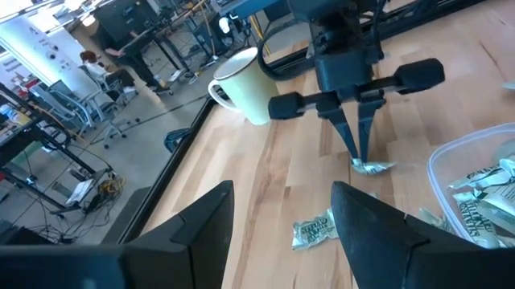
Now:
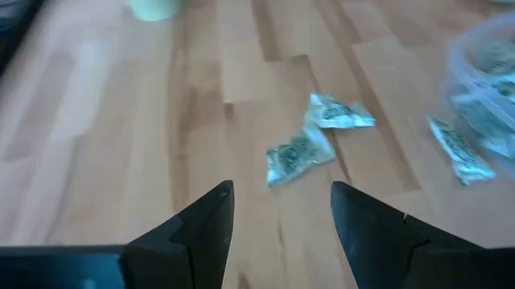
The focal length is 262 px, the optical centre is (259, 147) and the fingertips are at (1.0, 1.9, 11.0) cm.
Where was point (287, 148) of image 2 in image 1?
[309, 223]
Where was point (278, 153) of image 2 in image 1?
[301, 226]
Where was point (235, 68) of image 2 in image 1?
[299, 161]
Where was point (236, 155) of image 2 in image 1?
[282, 224]
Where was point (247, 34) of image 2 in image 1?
[314, 136]
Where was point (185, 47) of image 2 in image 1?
[272, 145]
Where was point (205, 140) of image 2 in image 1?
[268, 211]
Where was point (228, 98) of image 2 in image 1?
[288, 183]
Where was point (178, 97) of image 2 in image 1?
[260, 180]
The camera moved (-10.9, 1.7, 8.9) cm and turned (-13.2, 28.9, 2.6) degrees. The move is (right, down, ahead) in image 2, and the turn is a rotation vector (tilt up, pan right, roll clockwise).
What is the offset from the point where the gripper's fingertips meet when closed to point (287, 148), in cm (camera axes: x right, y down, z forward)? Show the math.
In image 1: (309, 223)
Lens distortion: small
With the camera's turn undone = (309, 223) rotated by (13.2, -28.9, -2.6) degrees = (176, 161)
Parallax in x = 176 − 287 = -111 px
Pixels from centre = 176 − 259 = -83 px
Depth = (focal length × move right − pixels from centre × move ahead) / parallax = (262 × (-10.9) − (-83) × 8.9) / (-111) = (-2855.8 − (-738.7)) / (-111) = -2117.1 / (-111) = 19.1 cm
Right of the camera = (x − centre x) × depth / focal length = (287 − 259) × 19.1 / 262 = 2.0 cm
Down from the camera = (y − centre y) × depth / focal length = (148 − 147) × 19.1 / 262 = 0.1 cm
Offset = (right, down, depth) − fingertips = (2.0, 0.1, 19.1) − (1.0, 1.9, 11.0) = (1.0, -1.8, 8.1) cm
Between the fingers? no
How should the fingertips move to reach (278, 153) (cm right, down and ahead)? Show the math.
In image 1: (301, 226)
Lens distortion: small
With the camera's turn undone = (301, 226) rotated by (13.2, -28.9, -2.6) degrees = (167, 165)
Parallax in x = 167 − 278 = -111 px
Pixels from centre = 167 − 259 = -92 px
Depth = (focal length × move right − pixels from centre × move ahead) / parallax = (262 × (-10.9) − (-92) × 8.9) / (-111) = (-2855.8 − (-818.8)) / (-111) = -2037 / (-111) = 18.4 cm
Right of the camera = (x − centre x) × depth / focal length = (278 − 259) × 18.4 / 262 = 1.3 cm
Down from the camera = (y − centre y) × depth / focal length = (153 − 147) × 18.4 / 262 = 0.4 cm
Offset = (right, down, depth) − fingertips = (1.3, 0.4, 18.4) − (1.0, 1.9, 11.0) = (0.3, -1.5, 7.4) cm
Between the fingers? no
